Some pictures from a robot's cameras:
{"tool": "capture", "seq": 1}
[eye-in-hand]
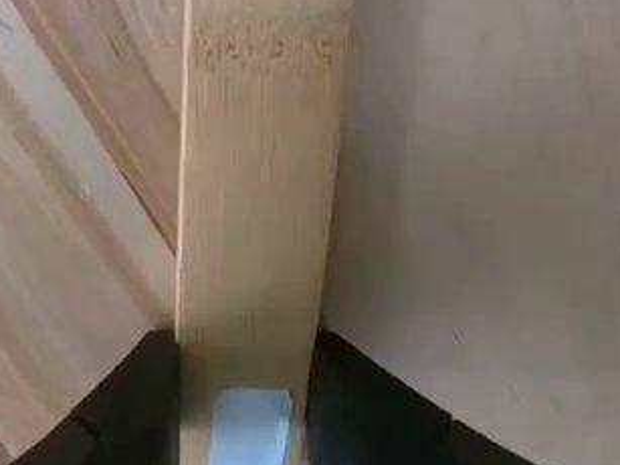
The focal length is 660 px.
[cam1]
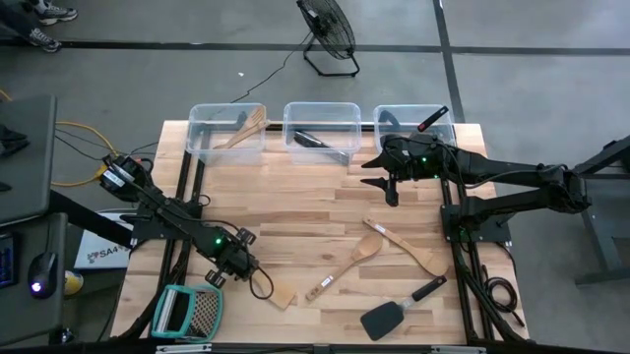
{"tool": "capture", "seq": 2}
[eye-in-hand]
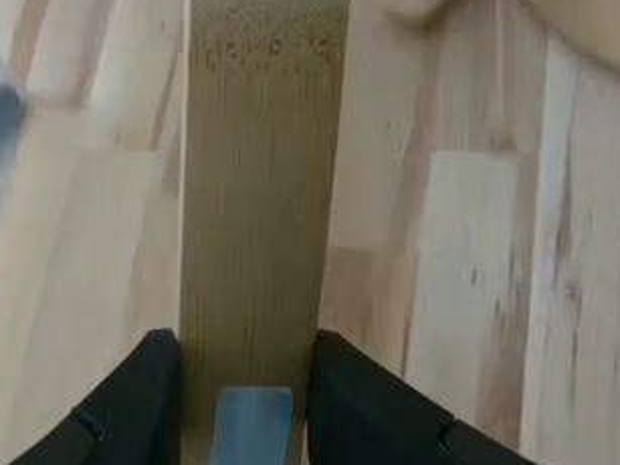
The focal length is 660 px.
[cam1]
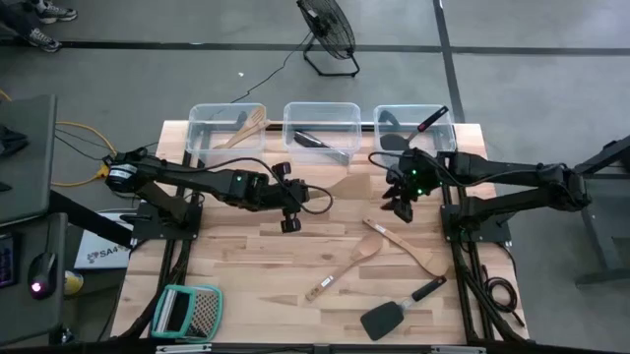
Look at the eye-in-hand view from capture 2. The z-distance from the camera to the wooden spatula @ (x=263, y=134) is 9 cm.
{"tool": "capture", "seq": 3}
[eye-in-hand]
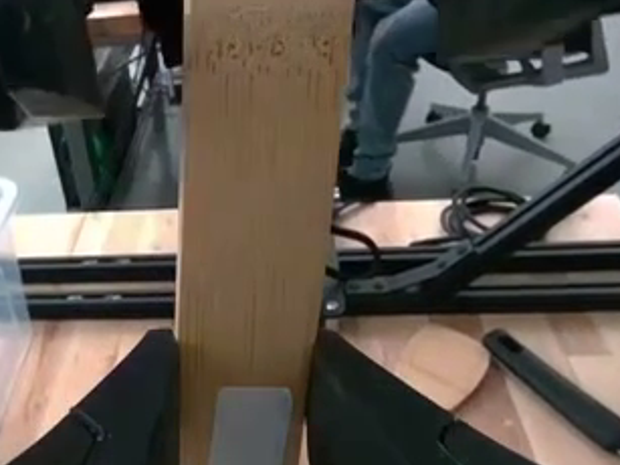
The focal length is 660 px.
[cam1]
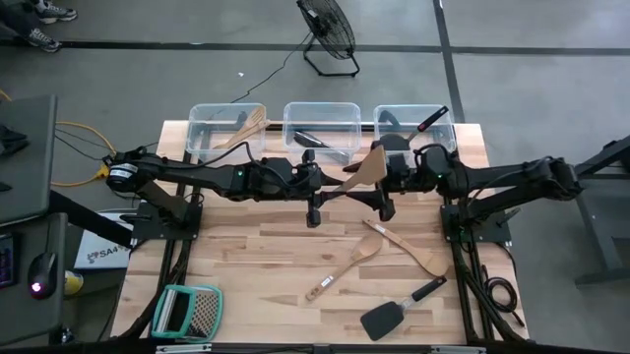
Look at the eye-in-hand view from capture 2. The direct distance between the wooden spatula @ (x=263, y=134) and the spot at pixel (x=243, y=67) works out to 1 cm.
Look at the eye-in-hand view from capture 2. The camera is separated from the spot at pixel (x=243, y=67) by 9 cm.
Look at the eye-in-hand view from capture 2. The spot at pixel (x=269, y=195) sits 10 cm from the camera.
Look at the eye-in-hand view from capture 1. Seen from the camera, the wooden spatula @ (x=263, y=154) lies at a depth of 9 cm.
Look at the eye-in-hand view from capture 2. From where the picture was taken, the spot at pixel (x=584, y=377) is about 28 cm away.
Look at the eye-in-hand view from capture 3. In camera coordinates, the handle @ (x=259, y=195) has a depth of 10 cm.
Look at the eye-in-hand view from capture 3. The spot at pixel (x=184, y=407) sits 10 cm from the camera.
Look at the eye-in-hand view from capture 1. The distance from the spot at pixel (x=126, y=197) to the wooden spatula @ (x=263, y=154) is 2 cm.
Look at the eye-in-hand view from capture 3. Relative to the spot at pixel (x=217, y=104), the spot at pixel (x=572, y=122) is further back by 270 cm.
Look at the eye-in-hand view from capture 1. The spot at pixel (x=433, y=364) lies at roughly 11 cm from the camera.
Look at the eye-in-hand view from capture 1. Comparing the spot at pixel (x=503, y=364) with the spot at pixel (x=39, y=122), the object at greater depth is the spot at pixel (x=503, y=364).
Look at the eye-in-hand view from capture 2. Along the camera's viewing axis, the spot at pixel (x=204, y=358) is 10 cm out.
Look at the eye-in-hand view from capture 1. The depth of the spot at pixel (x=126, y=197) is 9 cm.
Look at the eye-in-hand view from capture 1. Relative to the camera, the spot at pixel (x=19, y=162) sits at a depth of 9 cm.
